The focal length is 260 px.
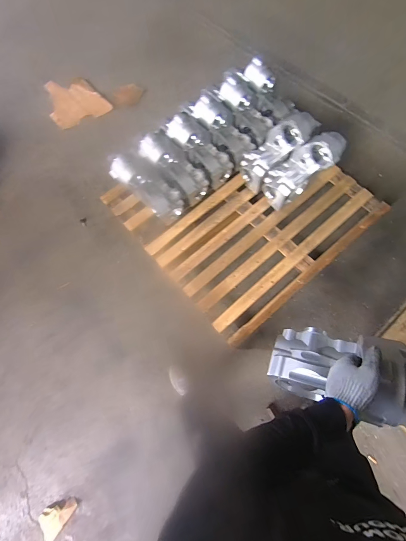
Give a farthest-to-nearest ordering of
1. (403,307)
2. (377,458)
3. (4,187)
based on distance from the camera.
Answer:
(4,187) → (403,307) → (377,458)

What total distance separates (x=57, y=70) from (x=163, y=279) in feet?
5.850

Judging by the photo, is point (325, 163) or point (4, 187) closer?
point (325, 163)

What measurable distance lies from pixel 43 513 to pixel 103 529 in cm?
28.1

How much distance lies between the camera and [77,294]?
4.889 ft

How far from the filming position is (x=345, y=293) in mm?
1346

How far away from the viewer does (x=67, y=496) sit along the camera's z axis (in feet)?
3.991

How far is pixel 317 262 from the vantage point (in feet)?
4.159

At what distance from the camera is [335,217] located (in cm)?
138.8

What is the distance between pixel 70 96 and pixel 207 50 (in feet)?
3.319

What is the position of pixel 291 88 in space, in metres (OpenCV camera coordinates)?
(0.583, -1.198, 1.694)

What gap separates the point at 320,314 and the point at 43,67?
2470 mm

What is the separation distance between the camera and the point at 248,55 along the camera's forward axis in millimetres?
1790

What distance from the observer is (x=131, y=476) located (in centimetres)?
126.6

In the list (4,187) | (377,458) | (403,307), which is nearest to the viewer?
(377,458)

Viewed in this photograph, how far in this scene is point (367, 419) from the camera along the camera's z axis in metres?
0.464

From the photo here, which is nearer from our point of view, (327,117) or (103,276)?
(103,276)

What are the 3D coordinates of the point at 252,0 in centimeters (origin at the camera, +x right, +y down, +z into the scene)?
(31.5, -170.9, 163.6)

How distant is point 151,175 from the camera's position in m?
1.279

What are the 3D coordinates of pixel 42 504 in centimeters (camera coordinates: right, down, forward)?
(-75.3, 109.8, 120.9)

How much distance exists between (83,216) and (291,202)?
47.36 inches

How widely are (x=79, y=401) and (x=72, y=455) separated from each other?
0.245 meters

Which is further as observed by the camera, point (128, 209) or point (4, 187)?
point (4, 187)
